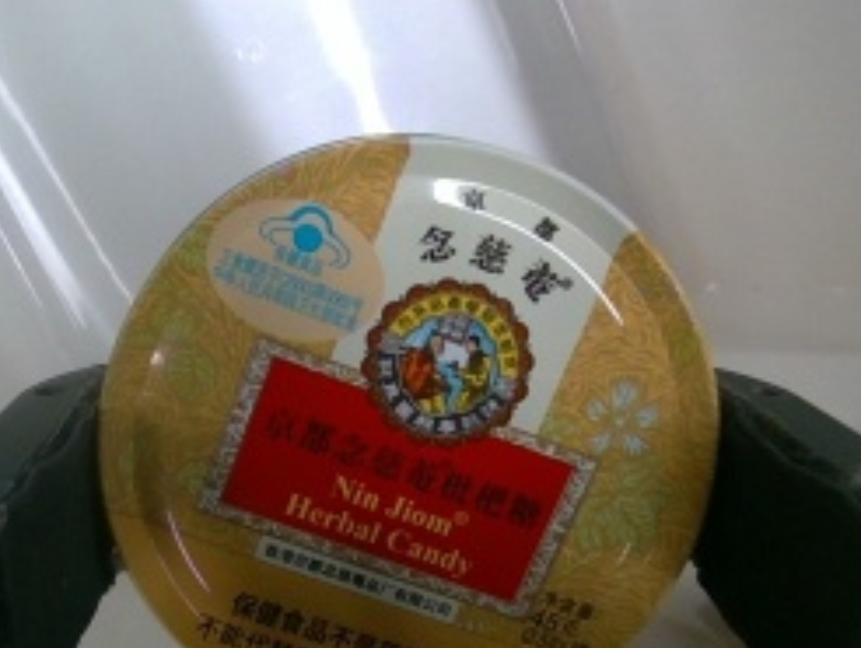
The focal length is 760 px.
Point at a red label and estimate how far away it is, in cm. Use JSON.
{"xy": [442, 509], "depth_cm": 7.4}
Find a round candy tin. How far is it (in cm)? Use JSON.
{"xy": [411, 415], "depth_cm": 7.1}
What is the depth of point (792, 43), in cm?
16.8
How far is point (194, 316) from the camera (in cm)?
6.9
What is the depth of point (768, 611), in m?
0.076
